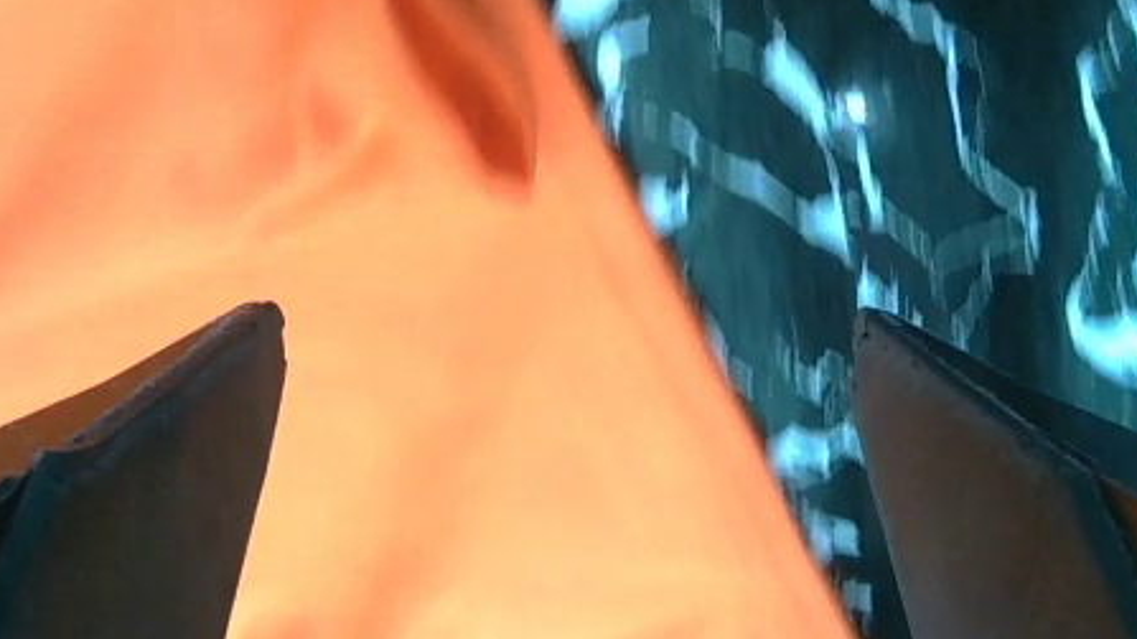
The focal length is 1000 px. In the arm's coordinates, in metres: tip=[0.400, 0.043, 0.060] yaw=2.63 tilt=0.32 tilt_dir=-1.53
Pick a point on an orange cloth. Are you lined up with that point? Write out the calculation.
Orange cloth: pixel (146, 21)
Going straight down, the gripper lands at: (607, 161)
Error right in the image ≈ -0.086 m
Error up in the image ≈ 0.025 m
Image right, in the arm's axes = (cos(yaw), sin(yaw)) = (cos(2.63), sin(2.63)) = (-0.872, 0.490)
Image up, in the arm's axes = (-sin(yaw), cos(yaw)) = (-0.490, -0.872)
Move = error right × image right + error up × image up = -0.086 × (-0.872, 0.490) + 0.025 × (-0.490, -0.872) = (0.063, -0.064) m
Target = tip + move = (0.400, 0.043) + (0.063, -0.064) = (0.463, -0.021) m
Length of the move = √(0.063² + (-0.064)²) = 0.090 m
Lined up (within 0.02 m)? 0.090 ≥ 0.02, so no
